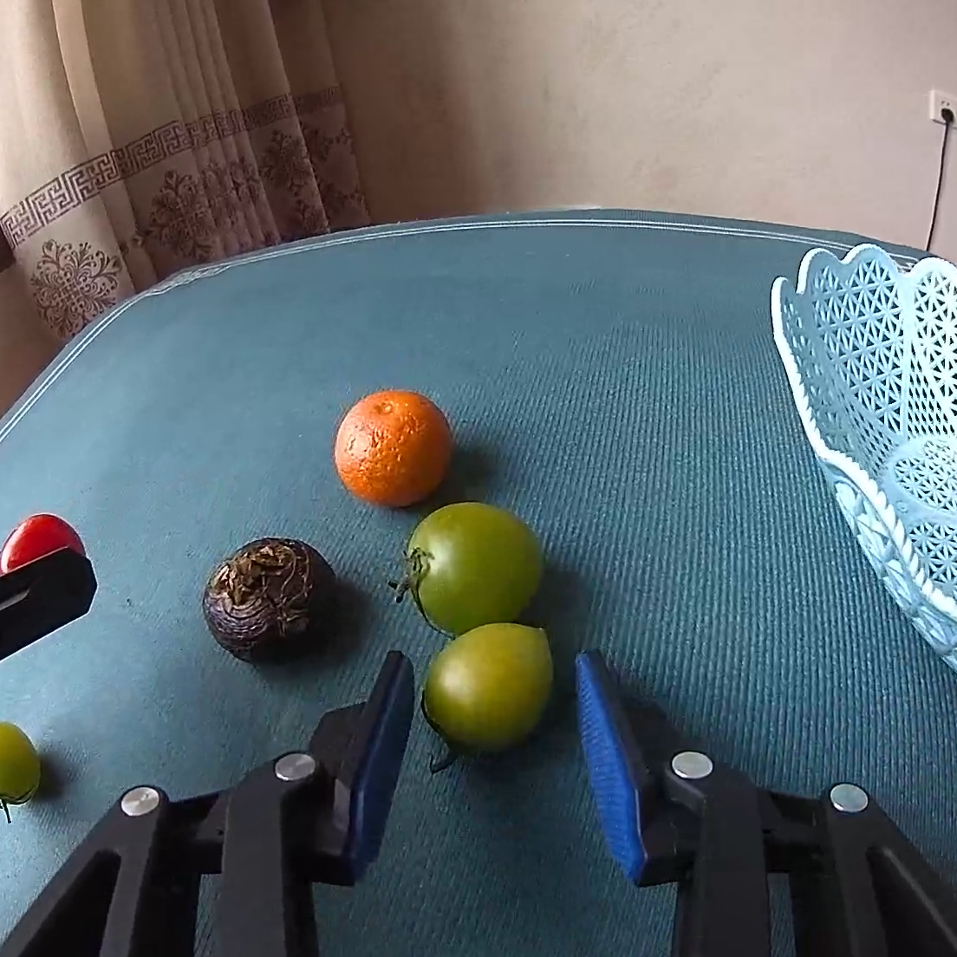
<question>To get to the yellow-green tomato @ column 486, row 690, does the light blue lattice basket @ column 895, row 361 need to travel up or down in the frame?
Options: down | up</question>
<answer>down</answer>
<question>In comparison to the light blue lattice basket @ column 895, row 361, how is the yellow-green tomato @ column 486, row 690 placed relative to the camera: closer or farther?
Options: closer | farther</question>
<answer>closer</answer>
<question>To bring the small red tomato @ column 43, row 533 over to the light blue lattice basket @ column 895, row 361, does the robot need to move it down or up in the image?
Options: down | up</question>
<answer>up</answer>
